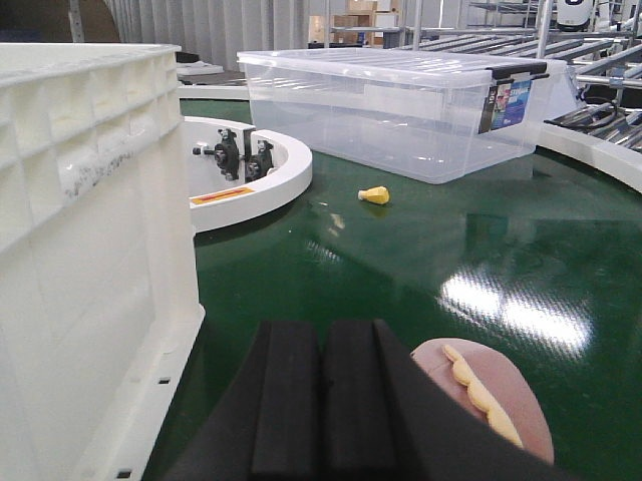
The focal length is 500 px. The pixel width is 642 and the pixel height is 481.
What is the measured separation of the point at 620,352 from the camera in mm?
407

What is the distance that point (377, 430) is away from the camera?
0.266 ft

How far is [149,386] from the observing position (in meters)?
0.345

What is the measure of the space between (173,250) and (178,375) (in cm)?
9.1

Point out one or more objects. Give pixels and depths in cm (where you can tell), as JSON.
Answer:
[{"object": "clear plastic tub", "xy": [391, 111]}, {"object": "box wall", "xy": [91, 229], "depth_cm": 25.1}]

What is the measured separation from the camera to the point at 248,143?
0.989m

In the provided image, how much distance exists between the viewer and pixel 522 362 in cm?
39.5

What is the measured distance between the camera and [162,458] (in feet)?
0.998

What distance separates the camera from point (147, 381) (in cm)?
34.8

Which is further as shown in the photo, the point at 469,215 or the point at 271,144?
the point at 271,144

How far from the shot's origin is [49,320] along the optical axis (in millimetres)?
217

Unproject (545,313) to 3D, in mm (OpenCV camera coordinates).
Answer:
(205, 81, 461)

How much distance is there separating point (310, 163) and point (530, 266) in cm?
37.2

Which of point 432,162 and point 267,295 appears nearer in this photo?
point 267,295

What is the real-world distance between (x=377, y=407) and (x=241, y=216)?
1.877 feet

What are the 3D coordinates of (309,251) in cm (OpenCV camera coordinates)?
(-1.3, 3.0, 57.2)

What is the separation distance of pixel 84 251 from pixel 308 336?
0.179 meters

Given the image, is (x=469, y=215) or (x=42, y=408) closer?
(x=42, y=408)
